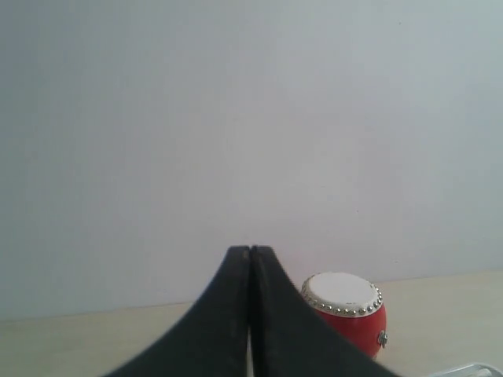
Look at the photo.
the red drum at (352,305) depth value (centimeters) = 56.5
